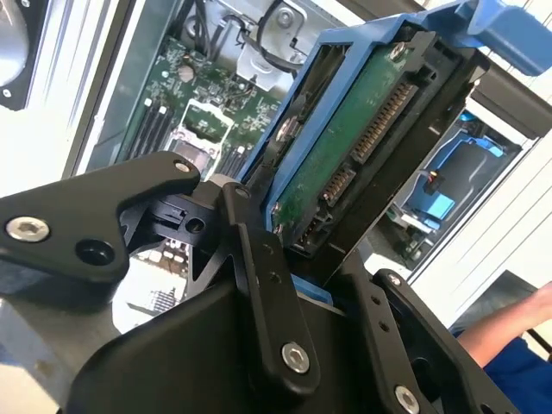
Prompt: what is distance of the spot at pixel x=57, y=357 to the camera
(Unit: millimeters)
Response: 57 millimeters

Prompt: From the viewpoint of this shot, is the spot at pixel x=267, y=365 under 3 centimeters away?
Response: no

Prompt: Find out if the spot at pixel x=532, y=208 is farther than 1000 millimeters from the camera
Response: no

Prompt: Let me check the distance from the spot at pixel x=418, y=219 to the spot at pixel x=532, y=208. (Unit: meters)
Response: 0.353 meters

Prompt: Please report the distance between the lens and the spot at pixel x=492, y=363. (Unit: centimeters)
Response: 93.0 centimeters

